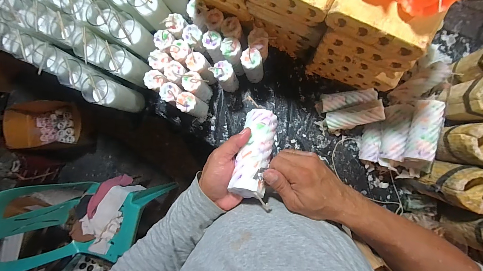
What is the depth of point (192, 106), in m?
0.578
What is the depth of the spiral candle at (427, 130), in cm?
47.8
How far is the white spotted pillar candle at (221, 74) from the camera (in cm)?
58.1
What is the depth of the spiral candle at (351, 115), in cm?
56.1
